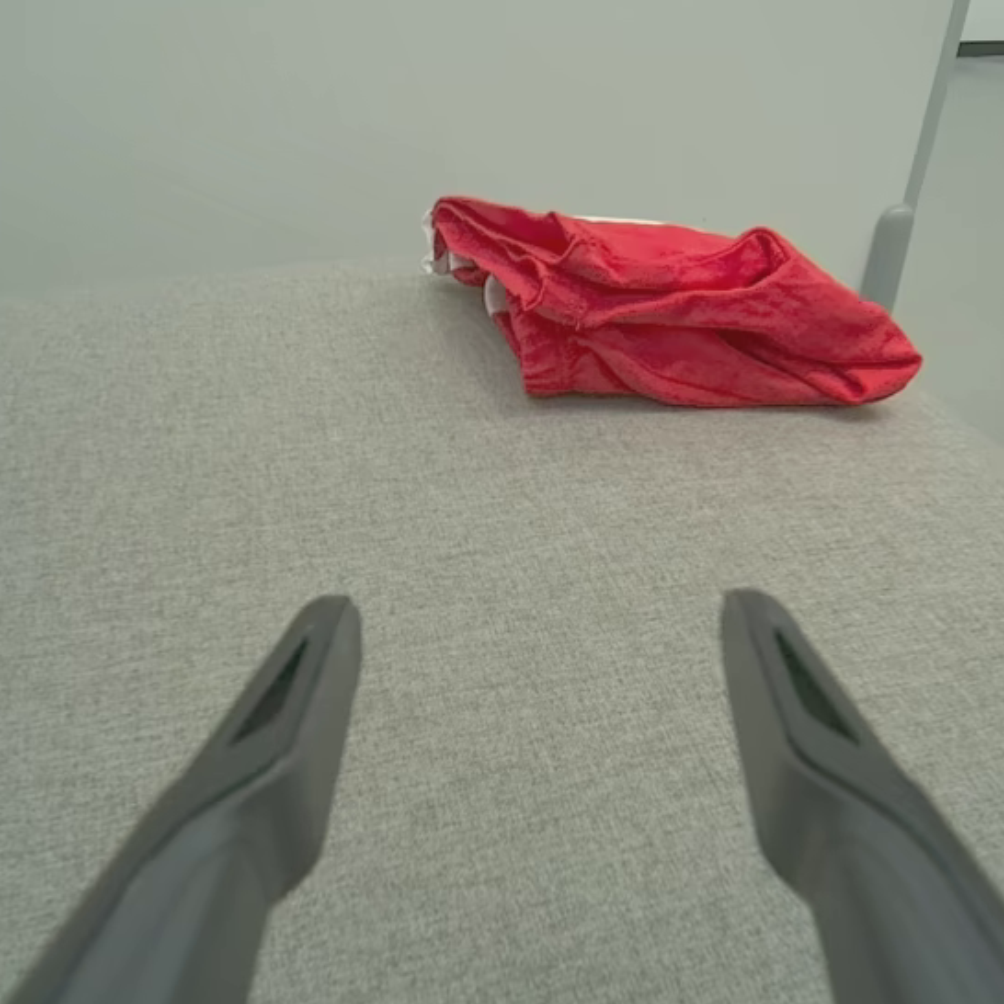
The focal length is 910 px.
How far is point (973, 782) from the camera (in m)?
0.214
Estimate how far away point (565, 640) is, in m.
0.238
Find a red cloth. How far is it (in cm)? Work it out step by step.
Location: (673, 315)
Opposite edges: (663, 402), (682, 227)
Size in pixels = √((682 − 663)² + (402 − 227)²) = 176 px
Actual size ≈ 6.2 cm
Distance = focal length × actual size / size in pixels = 910 × 6.2 / 176 = 32.1 cm
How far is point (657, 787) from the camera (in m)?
0.206
